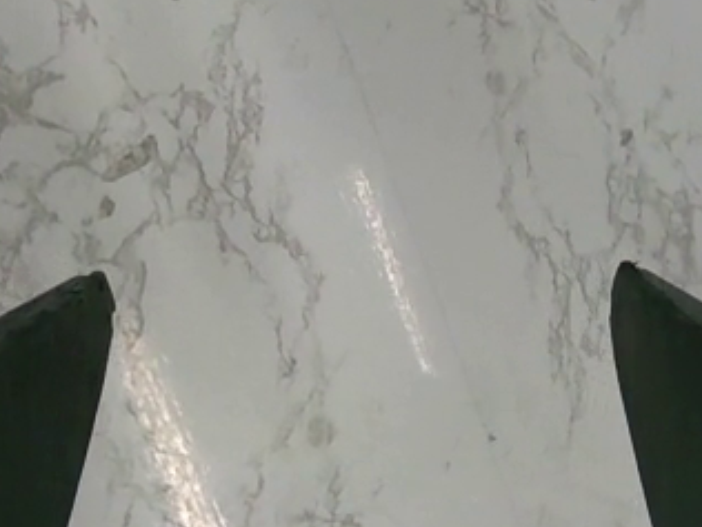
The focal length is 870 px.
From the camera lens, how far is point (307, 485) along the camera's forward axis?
364 mm

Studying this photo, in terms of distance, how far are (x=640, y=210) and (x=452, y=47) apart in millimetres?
149

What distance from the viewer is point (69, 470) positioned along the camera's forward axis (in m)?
0.13

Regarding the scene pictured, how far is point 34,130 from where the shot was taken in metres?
0.32

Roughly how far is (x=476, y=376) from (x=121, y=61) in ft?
0.70

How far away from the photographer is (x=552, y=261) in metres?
0.45

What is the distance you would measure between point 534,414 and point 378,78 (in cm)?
17.8

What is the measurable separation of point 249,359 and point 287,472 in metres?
0.05

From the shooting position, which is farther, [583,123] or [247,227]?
[583,123]

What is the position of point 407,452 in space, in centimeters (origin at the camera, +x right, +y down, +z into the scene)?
(2.5, 8.2, 39.0)

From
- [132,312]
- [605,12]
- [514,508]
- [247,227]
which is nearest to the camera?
[132,312]

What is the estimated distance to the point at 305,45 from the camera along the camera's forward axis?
0.38 metres

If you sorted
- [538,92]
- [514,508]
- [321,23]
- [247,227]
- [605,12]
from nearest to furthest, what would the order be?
[247,227] < [321,23] < [514,508] < [538,92] < [605,12]

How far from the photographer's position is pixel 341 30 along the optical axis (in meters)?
0.39

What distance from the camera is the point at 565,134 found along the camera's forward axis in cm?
45.9

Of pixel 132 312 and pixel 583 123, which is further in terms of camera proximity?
pixel 583 123

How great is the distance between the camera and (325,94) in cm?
38.4

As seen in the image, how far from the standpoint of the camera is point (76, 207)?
0.32m

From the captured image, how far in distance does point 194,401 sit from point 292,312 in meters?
0.05

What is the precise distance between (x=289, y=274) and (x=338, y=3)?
0.418ft

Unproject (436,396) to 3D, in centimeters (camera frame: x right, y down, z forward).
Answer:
(3.9, 6.0, 40.1)

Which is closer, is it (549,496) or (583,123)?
(549,496)

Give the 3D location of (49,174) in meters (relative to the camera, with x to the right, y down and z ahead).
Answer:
(-0.110, -0.033, 0.319)
